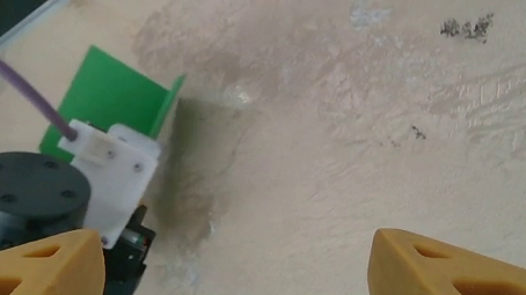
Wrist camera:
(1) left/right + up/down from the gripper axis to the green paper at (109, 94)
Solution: 11.3 centimeters to the left and 11.3 centimeters down
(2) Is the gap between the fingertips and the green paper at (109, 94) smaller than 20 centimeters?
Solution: no
